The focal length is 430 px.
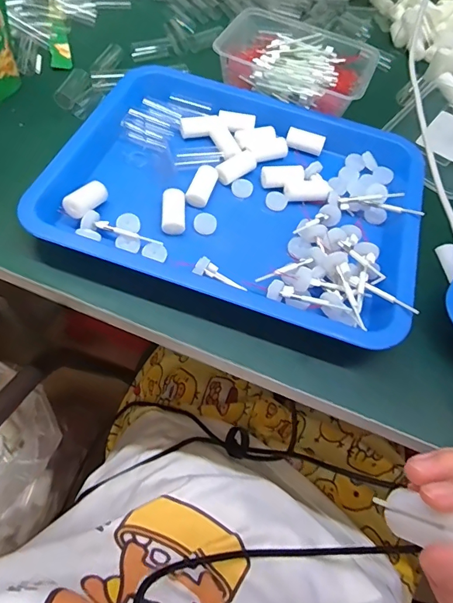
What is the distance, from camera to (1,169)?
41.6 cm

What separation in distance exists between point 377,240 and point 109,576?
36.6cm

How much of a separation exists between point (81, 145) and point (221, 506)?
36.2 centimetres

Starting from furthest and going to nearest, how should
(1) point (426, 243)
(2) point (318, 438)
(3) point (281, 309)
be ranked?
(2) point (318, 438) > (1) point (426, 243) > (3) point (281, 309)

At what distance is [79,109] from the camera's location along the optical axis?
456mm

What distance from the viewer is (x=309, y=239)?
386 mm

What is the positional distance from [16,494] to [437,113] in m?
0.689

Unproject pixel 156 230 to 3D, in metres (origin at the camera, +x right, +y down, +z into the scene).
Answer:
(-0.064, -0.066, 0.389)

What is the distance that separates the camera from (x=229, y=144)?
43.7 cm

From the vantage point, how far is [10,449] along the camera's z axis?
2.162 ft

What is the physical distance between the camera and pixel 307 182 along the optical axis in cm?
42.1

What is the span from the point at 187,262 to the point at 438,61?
1.492ft

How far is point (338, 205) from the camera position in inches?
16.24

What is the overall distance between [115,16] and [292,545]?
657 mm

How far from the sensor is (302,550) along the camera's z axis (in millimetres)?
394

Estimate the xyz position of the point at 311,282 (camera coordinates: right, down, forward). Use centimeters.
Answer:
(6.8, -1.6, 34.8)

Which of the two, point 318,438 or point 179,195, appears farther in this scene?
point 318,438

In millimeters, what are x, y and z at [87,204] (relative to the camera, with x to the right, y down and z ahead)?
(-121, -85, 369)

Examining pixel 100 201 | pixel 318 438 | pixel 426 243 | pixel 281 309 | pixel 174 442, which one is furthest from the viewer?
pixel 318 438

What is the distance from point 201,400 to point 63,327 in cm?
61.9

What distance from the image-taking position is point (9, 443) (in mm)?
660

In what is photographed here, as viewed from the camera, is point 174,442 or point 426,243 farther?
point 174,442
